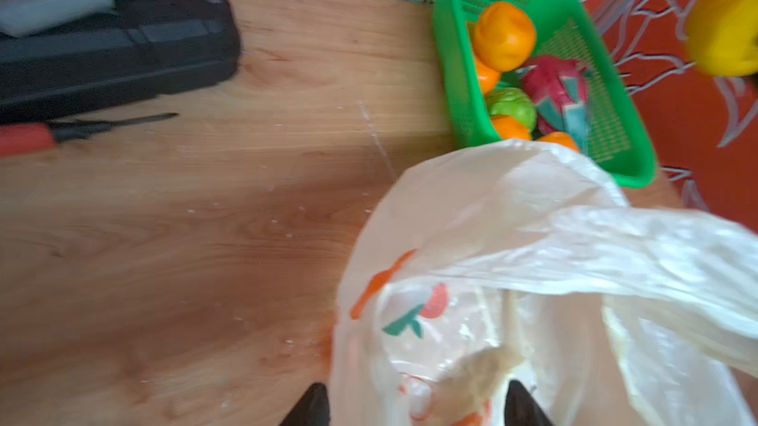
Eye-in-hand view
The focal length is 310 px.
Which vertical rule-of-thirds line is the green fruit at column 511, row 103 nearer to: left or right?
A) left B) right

B

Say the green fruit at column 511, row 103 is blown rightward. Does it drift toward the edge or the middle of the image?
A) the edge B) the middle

A

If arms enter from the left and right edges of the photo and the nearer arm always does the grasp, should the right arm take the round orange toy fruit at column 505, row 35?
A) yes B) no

A

